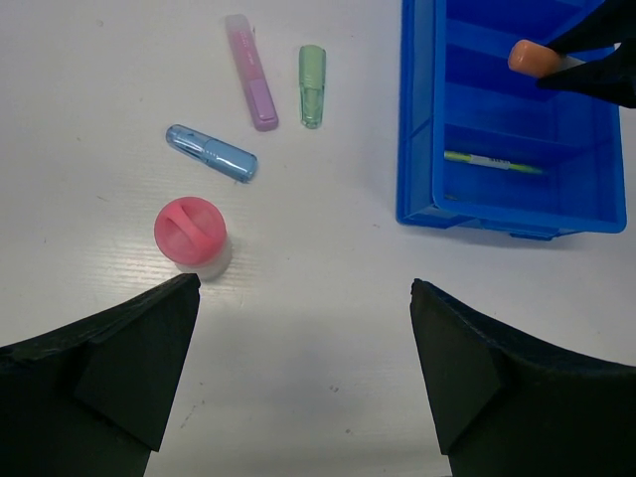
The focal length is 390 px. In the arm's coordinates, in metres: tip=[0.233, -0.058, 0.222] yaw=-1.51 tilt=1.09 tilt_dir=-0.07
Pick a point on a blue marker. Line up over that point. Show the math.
Blue marker: pixel (211, 153)
Where the gripper would land: (255, 303)
Error right in the picture ≈ -0.047 m
Error up in the picture ≈ 0.132 m
Picture right, in the arm's axes = (cos(yaw), sin(yaw)) = (cos(-1.51), sin(-1.51)) = (0.061, -0.998)
Picture up, in the arm's axes = (-sin(yaw), cos(yaw)) = (0.998, 0.061)
Move = error right * picture right + error up * picture up = -0.047 * (0.061, -0.998) + 0.132 * (0.998, 0.061) = (0.129, 0.055) m
New position = tip + move = (0.233, -0.058) + (0.129, 0.055) = (0.362, -0.003) m
Length of the move = sqrt(0.129^2 + 0.055^2) = 0.140 m
Already lined up (within 0.02 m)? 0.140 >= 0.02, so no
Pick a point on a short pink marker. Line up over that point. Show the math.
Short pink marker: pixel (251, 78)
Where the gripper would land: (255, 303)
Error right in the picture ≈ -0.014 m
Error up in the picture ≈ 0.212 m
Picture right, in the arm's axes = (cos(yaw), sin(yaw)) = (cos(-1.51), sin(-1.51)) = (0.061, -0.998)
Picture up, in the arm's axes = (-sin(yaw), cos(yaw)) = (0.998, 0.061)
Move = error right * picture right + error up * picture up = -0.014 * (0.061, -0.998) + 0.212 * (0.998, 0.061) = (0.211, 0.027) m
New position = tip + move = (0.233, -0.058) + (0.211, 0.027) = (0.444, -0.031) m
Length of the move = sqrt(0.211^2 + 0.027^2) = 0.213 m
Already lined up (within 0.02 m)? 0.213 >= 0.02, so no
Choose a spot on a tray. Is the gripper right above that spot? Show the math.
Tray: pixel (417, 119)
Where the gripper would land: (255, 303)
Error right in the picture ≈ 0.139 m
Error up in the picture ≈ 0.170 m
Picture right, in the arm's axes = (cos(yaw), sin(yaw)) = (cos(-1.51), sin(-1.51)) = (0.061, -0.998)
Picture up, in the arm's axes = (-sin(yaw), cos(yaw)) = (0.998, 0.061)
Move = error right * picture right + error up * picture up = 0.139 * (0.061, -0.998) + 0.170 * (0.998, 0.061) = (0.178, -0.128) m
New position = tip + move = (0.233, -0.058) + (0.178, -0.128) = (0.411, -0.186) m
Length of the move = sqrt(0.178^2 + (-0.128)^2) = 0.219 m
Lined up (within 0.02 m)? 0.219 >= 0.02, so no
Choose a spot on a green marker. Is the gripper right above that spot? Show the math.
Green marker: pixel (313, 86)
Where the gripper would land: (255, 303)
Error right in the picture ≈ 0.047 m
Error up in the picture ≈ 0.213 m
Picture right, in the arm's axes = (cos(yaw), sin(yaw)) = (cos(-1.51), sin(-1.51)) = (0.061, -0.998)
Picture up, in the arm's axes = (-sin(yaw), cos(yaw)) = (0.998, 0.061)
Move = error right * picture right + error up * picture up = 0.047 * (0.061, -0.998) + 0.213 * (0.998, 0.061) = (0.215, -0.034) m
New position = tip + move = (0.233, -0.058) + (0.215, -0.034) = (0.448, -0.092) m
Length of the move = sqrt(0.215^2 + (-0.034)^2) = 0.218 m
Lined up (within 0.02 m)? 0.218 >= 0.02, so no
